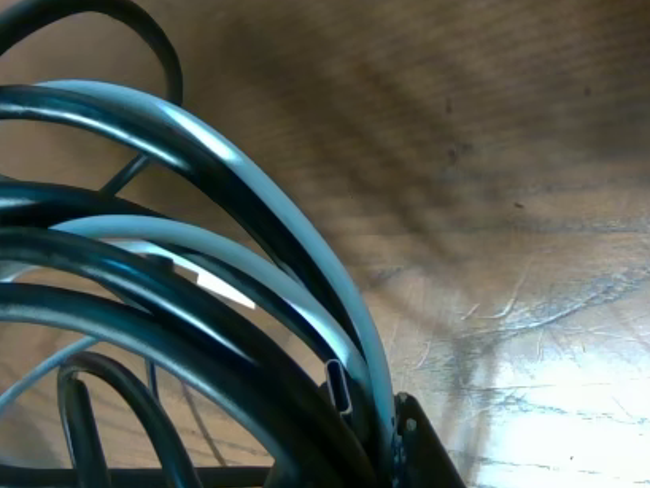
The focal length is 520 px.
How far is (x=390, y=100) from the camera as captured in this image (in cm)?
20.3

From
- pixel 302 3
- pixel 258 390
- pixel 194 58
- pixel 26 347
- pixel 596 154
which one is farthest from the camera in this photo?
pixel 26 347

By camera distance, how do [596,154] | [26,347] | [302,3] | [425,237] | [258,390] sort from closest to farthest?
[258,390], [596,154], [425,237], [302,3], [26,347]

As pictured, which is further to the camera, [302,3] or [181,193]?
[181,193]

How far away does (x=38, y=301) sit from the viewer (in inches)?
3.22

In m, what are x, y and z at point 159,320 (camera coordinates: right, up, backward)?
(-0.025, -0.012, -0.080)

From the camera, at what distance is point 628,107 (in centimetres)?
15.6

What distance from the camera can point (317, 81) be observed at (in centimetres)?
22.2

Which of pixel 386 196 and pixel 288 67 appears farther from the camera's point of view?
pixel 288 67

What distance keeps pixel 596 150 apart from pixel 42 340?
0.376 metres

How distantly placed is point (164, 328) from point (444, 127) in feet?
0.470

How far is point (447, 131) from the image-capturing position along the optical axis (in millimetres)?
191

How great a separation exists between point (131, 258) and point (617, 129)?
15.0cm

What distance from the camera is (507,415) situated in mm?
188

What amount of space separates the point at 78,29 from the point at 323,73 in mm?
184

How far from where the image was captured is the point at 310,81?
0.735 feet

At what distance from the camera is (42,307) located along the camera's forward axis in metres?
0.081

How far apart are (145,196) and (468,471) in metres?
0.218

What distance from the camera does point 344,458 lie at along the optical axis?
7.7cm

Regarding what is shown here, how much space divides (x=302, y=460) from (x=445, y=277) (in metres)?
0.138

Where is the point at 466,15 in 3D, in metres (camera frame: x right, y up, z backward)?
(0.051, 0.081, -0.183)

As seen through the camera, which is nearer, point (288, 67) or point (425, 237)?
point (425, 237)

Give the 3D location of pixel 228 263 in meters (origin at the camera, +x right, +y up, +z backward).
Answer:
(-0.018, -0.004, -0.095)
